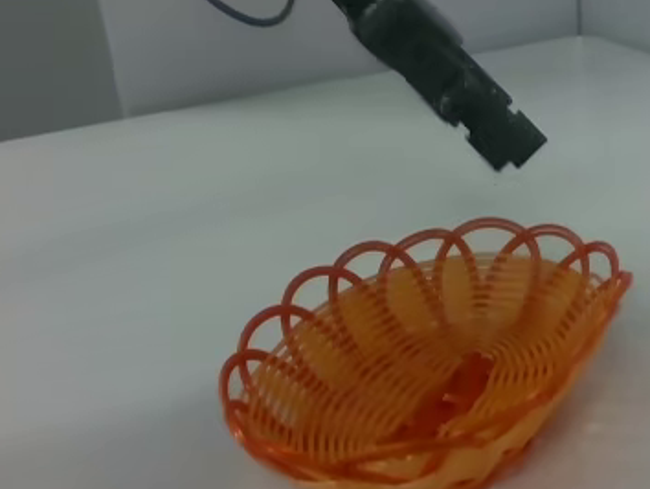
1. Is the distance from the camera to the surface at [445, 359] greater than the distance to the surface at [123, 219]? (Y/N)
N.
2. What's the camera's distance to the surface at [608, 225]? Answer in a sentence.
From where the picture was taken, the surface at [608, 225] is about 56.4 centimetres away.
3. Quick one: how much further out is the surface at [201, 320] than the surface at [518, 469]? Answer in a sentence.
The depth gap between the surface at [518, 469] and the farther surface at [201, 320] is 14.6 centimetres.
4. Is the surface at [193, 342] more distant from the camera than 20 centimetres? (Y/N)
Y.
